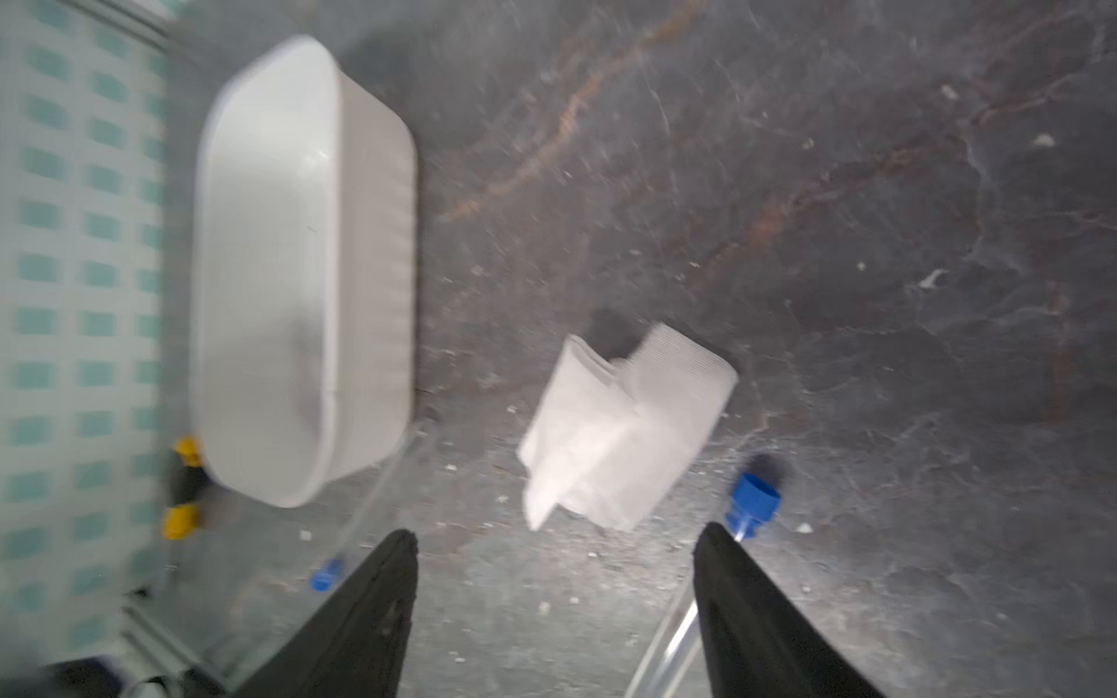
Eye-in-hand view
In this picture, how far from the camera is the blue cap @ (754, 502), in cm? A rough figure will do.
From the lens, the blue cap @ (754, 502) is about 15 cm away.

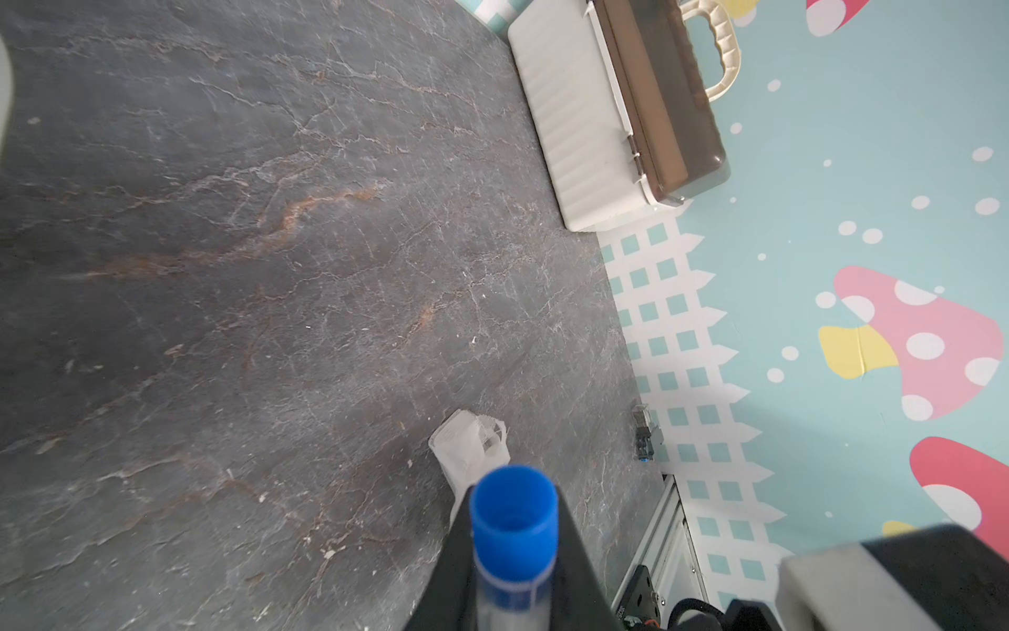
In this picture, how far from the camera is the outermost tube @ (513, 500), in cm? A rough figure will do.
From the lens, the outermost tube @ (513, 500) is about 7 cm away.

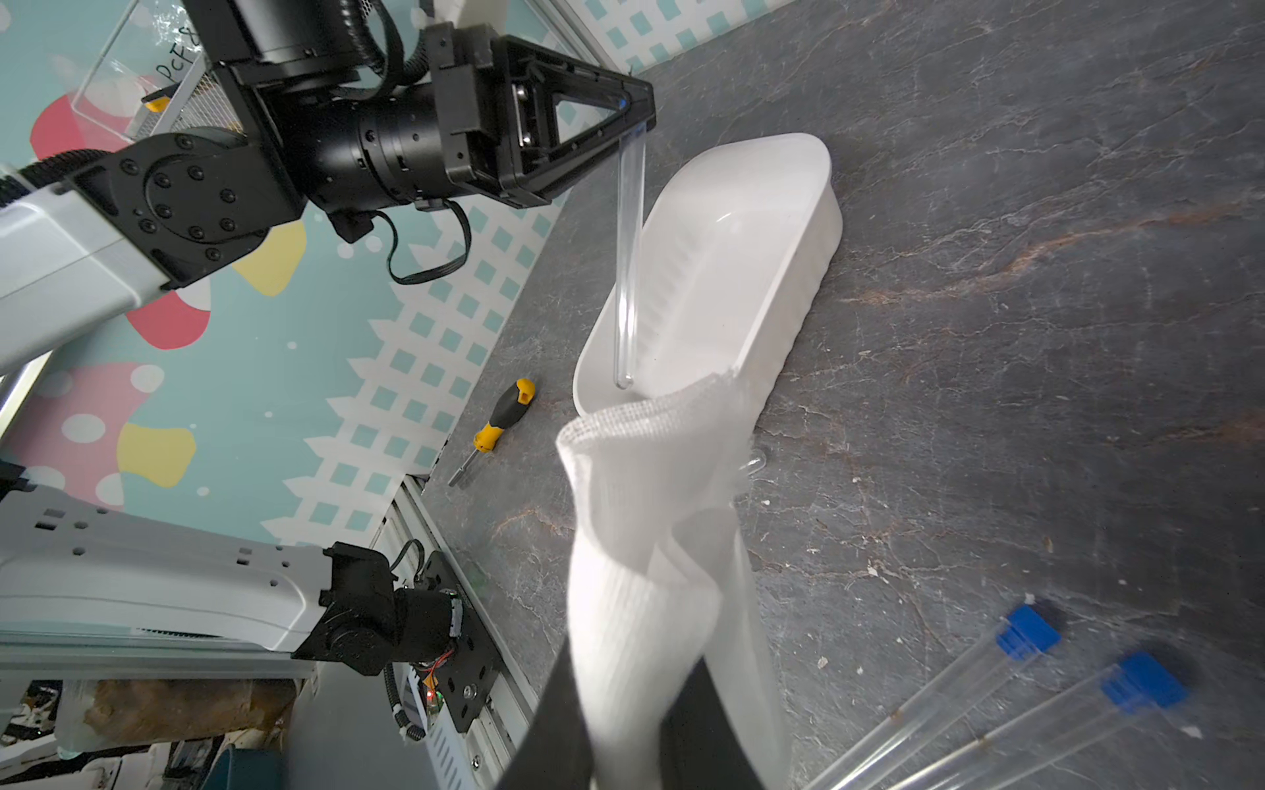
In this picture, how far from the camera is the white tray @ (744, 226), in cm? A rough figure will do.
From the lens, the white tray @ (744, 226) is about 41 cm away.

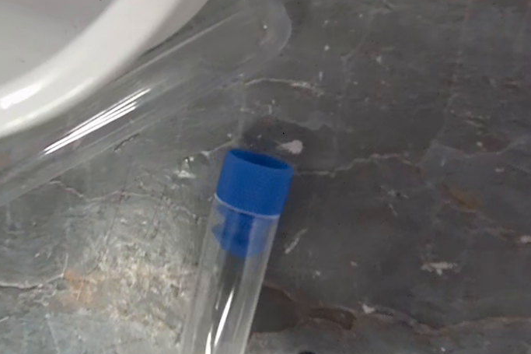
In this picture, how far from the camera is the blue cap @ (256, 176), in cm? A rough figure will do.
From the lens, the blue cap @ (256, 176) is about 12 cm away.

